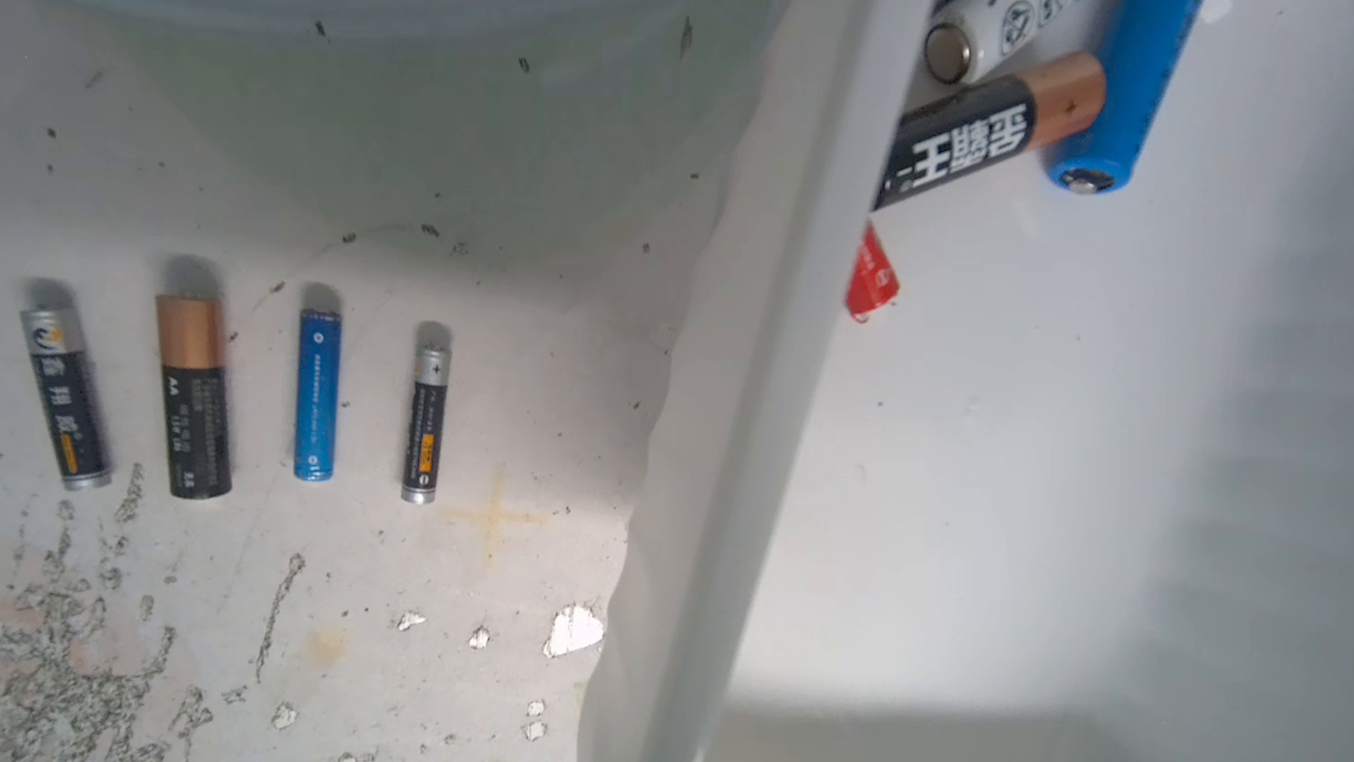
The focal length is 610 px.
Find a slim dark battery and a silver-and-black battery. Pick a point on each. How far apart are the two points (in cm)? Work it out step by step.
Slim dark battery: at (50, 328), depth ≈ 14.8 cm
Silver-and-black battery: at (434, 358), depth ≈ 17.0 cm
Offset in the image plane ≈ 8.6 cm
Depth offset = 17.0 - 14.8 = 2.2 cm
Straight-line distance = √(offset in the image plane² + depth offset²) = √(8.6² + 2.2²) = 8.9 cm
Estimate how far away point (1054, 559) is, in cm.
19.0
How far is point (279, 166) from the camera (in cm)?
15.8
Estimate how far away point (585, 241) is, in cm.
18.0
